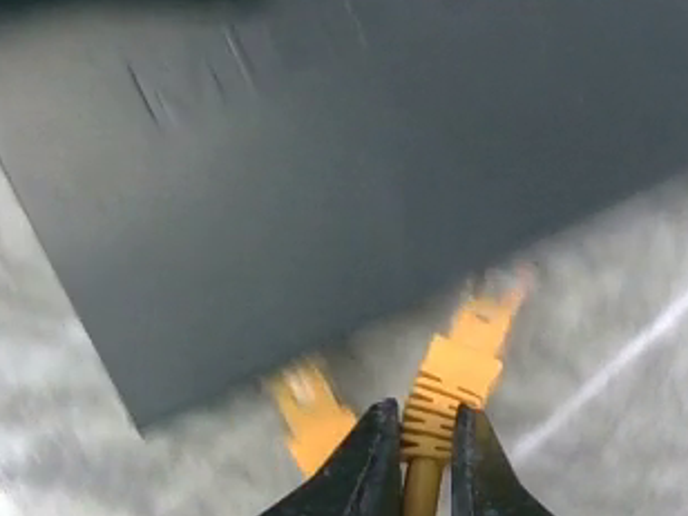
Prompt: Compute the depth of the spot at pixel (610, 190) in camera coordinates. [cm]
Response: about 15.6 cm

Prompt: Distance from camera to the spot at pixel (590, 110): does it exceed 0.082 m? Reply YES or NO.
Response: YES

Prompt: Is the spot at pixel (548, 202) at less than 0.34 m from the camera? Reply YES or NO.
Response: YES

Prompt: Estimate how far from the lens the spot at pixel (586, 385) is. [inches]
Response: about 7.1 in

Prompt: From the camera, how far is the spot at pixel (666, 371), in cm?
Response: about 18.2 cm

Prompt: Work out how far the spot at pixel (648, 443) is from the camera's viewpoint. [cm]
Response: about 18.1 cm

